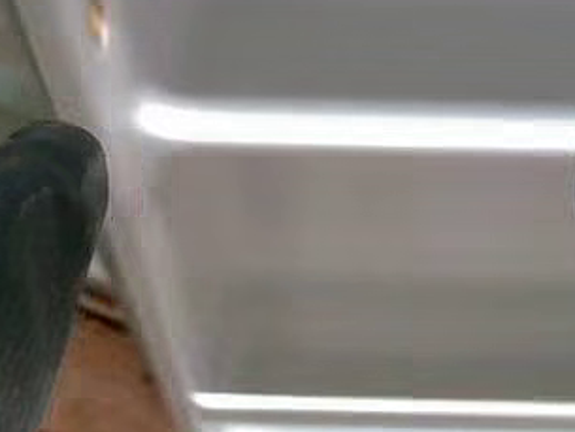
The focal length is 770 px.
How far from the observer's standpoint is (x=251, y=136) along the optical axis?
10.75 inches

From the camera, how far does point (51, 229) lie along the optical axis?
81 mm

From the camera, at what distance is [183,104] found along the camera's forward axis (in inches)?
10.68

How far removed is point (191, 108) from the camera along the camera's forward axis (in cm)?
27.2

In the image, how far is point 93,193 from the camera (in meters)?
0.095
